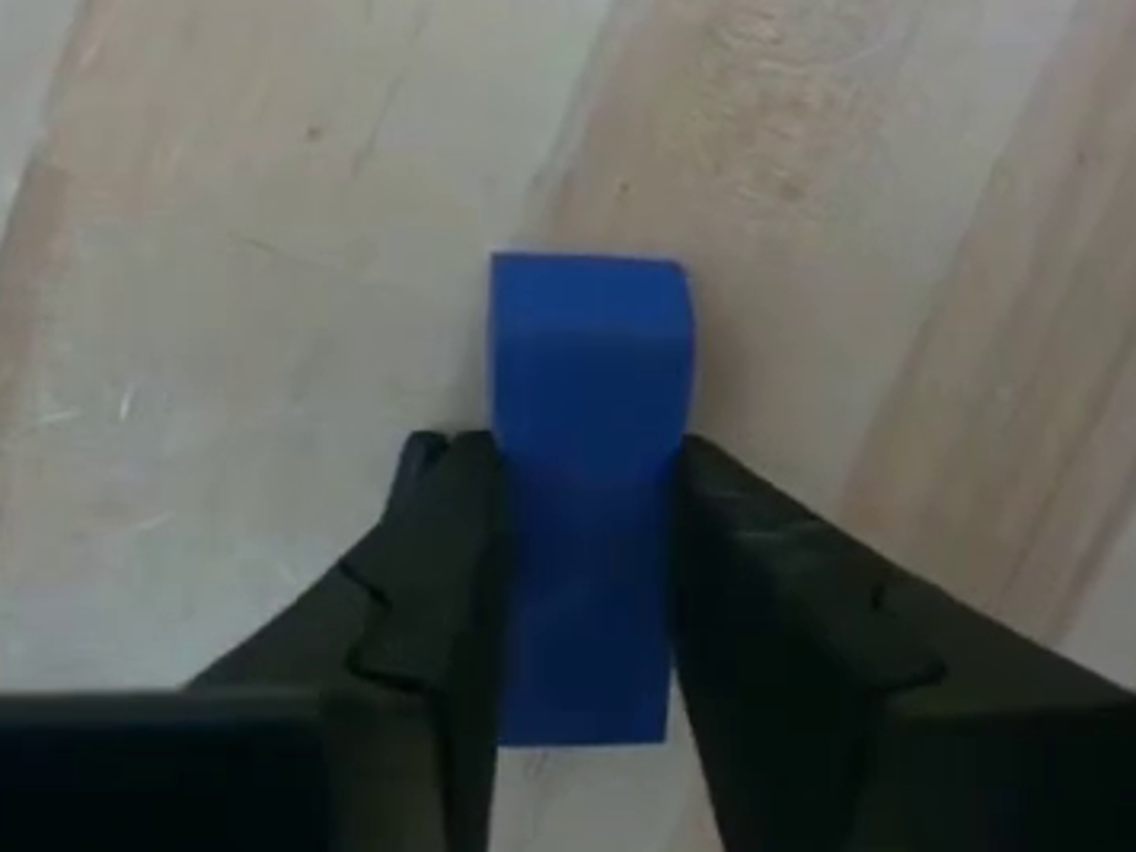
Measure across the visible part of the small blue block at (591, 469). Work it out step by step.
Physical size ≈ 4.9 cm
Endpoints: (591, 256), (591, 745)
Size in the image = 745 - 256 = 489 px
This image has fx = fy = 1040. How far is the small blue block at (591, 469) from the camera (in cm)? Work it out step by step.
Depth = focal length × physical size / size in the image = 1040 × 4.9 / 489 = 10.4 cm
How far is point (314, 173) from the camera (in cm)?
9.7
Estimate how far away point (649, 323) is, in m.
0.097
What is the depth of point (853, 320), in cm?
10.6
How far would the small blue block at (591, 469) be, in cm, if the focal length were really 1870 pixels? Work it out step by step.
Depth = focal length × physical size / size in the image = 1870 × 4.9 / 489 = 18.7 cm
